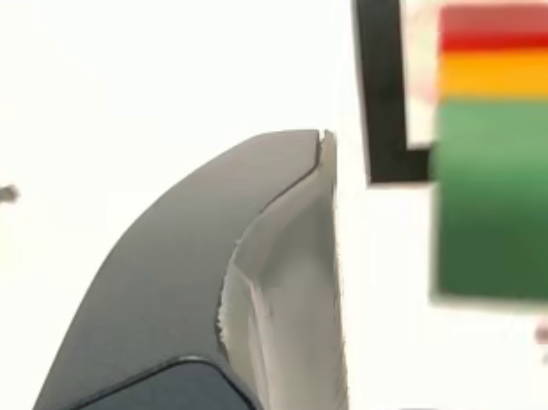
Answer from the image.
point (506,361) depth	31.3 cm
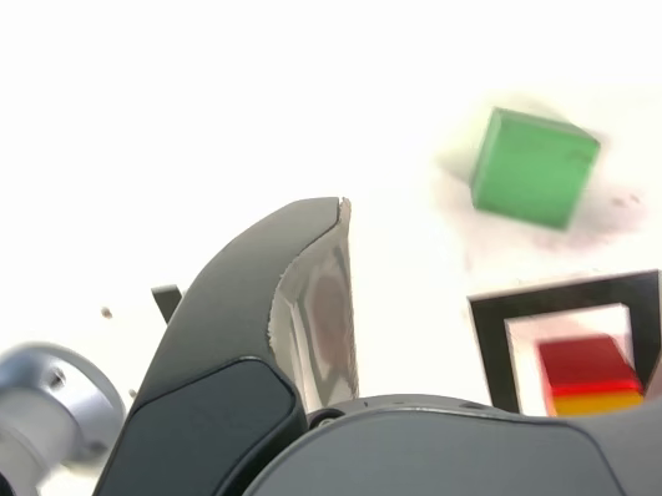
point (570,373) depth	24.2 cm
